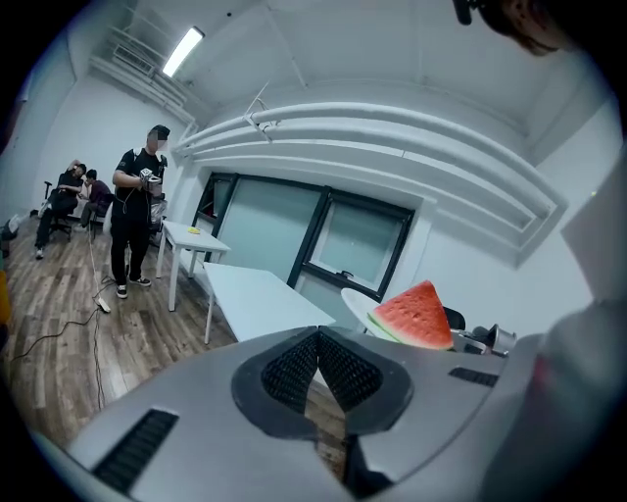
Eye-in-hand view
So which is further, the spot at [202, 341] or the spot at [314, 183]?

Looks like the spot at [314, 183].

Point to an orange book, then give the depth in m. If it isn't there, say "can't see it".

can't see it

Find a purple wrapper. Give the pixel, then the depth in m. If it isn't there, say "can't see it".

can't see it

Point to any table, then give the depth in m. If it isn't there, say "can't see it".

[257, 297], 0.82 metres

